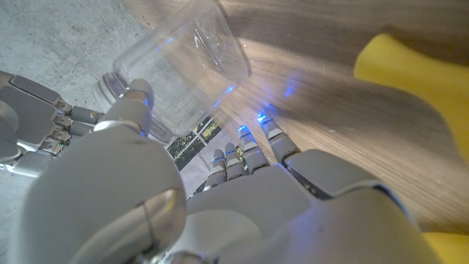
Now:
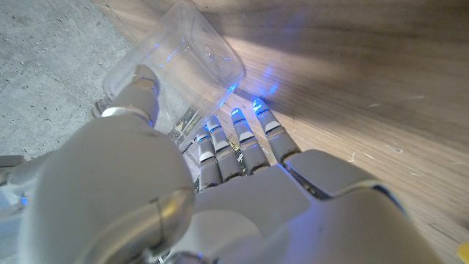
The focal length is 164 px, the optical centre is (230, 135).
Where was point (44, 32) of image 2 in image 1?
[94, 40]
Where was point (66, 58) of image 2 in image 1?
[108, 61]
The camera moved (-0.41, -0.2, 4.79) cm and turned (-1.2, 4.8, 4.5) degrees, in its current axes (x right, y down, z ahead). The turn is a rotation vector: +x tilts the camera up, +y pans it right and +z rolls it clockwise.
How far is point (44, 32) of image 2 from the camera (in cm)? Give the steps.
Same point in image 1: (94, 40)
Lens distortion: small, but non-square pixels can throw off triangulation
Depth by eye ≈ 48.8 cm
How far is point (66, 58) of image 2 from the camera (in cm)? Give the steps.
Same point in image 1: (108, 61)
Lens distortion: small, but non-square pixels can throw off triangulation
Depth by eye ≈ 54.0 cm
